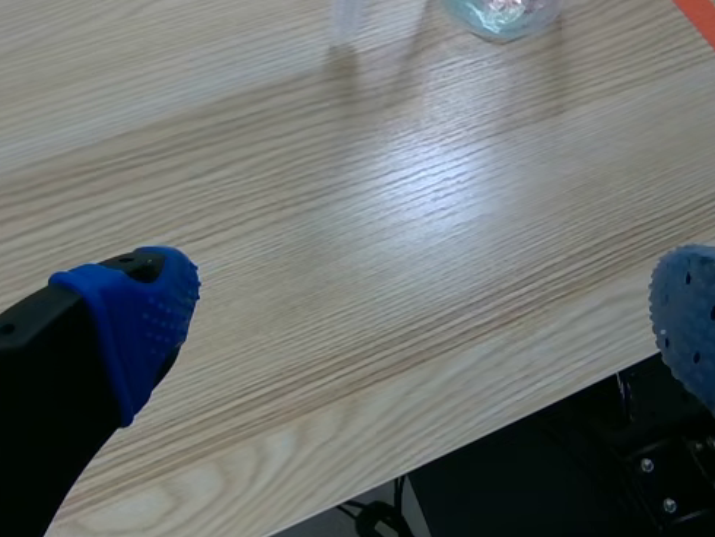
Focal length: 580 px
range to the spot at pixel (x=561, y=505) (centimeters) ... 23
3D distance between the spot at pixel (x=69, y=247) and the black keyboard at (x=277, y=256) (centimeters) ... not in the image
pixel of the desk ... (x=348, y=209)
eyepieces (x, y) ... not in frame
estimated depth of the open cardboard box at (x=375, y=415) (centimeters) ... no open cardboard box in this image
